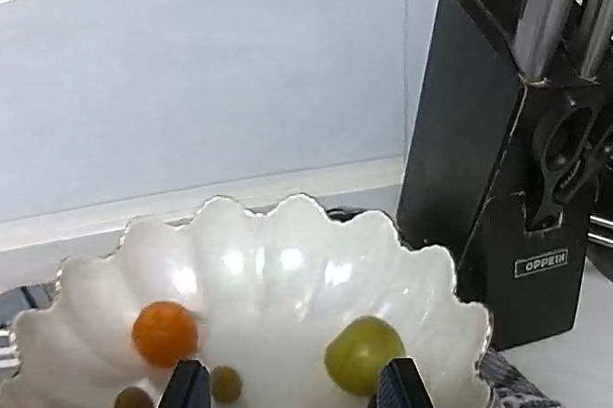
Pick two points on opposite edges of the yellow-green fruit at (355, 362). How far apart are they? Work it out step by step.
True size: about 4.8 cm
Opposite edges: (338, 385), (387, 323)
Apparent size = sqrt((387 - 338)^2 + (385 - 323)^2) = 79 px
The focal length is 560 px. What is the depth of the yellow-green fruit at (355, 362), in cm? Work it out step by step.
Distance = focal length * true size / apparent size = 560 * 4.8 / 79 = 34.0 cm
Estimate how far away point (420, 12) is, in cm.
42.3
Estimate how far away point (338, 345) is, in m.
0.322
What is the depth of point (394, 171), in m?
0.487
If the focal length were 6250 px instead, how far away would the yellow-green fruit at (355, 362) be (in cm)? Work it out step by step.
Distance = focal length * true size / apparent size = 6250 * 4.8 / 79 = 379.7 cm
